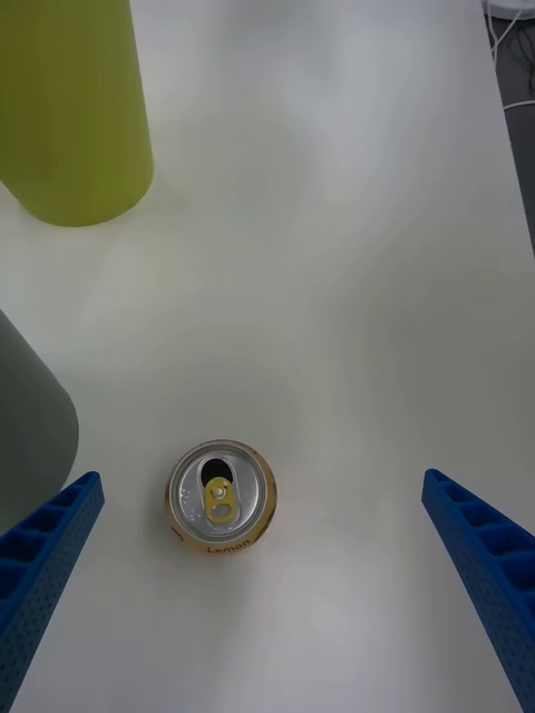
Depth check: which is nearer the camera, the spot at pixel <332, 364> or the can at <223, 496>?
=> Should be the can at <223, 496>.
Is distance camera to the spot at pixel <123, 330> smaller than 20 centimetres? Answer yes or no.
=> no
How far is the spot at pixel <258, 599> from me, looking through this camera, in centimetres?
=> It's roughly 33.1 centimetres from the lens.
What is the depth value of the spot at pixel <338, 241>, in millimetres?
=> Its depth is about 476 millimetres.
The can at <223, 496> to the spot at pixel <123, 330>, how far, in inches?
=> 9.4 inches or so.
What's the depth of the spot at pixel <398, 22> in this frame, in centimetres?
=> 64.8 centimetres.
